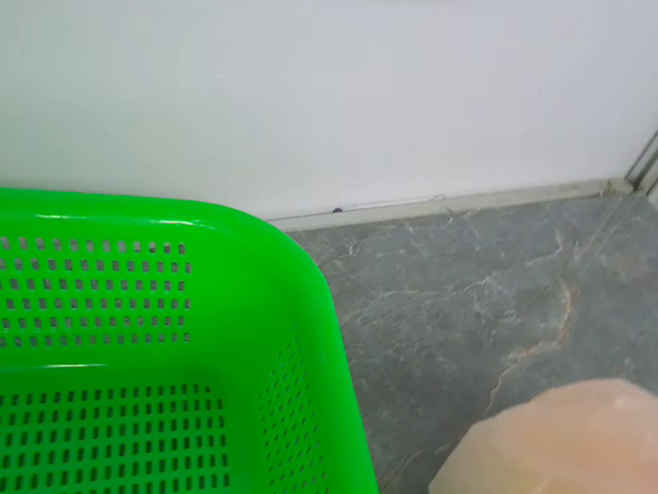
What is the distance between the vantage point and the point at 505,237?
52.9cm

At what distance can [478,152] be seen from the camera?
0.546 m

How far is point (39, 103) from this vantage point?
368mm

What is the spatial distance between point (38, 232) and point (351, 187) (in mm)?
269

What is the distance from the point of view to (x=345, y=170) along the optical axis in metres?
0.492

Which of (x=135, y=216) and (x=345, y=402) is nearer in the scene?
(x=345, y=402)

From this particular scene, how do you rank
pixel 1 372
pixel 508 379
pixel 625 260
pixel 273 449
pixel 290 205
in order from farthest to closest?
pixel 625 260, pixel 290 205, pixel 508 379, pixel 1 372, pixel 273 449

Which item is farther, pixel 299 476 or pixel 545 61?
pixel 545 61

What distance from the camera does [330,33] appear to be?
0.409 meters

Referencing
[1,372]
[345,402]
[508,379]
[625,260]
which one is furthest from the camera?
[625,260]

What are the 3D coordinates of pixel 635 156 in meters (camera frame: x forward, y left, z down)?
(0.661, -0.377, -0.102)

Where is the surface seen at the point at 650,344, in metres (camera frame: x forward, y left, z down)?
(0.477, -0.298, 0.084)

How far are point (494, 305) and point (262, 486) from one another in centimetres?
25.1

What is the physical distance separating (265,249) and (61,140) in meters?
0.162

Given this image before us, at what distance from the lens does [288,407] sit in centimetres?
29.0

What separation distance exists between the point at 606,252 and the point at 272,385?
0.405 metres

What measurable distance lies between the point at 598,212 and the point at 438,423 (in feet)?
1.164

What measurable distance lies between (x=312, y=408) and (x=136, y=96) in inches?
9.05

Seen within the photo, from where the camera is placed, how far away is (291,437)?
282 mm

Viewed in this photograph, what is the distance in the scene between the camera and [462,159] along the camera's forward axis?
54.1 centimetres

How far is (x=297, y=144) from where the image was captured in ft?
1.495

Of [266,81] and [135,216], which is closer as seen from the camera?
[135,216]

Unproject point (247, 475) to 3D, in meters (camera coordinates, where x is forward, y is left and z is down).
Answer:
(0.315, 0.045, 0.123)
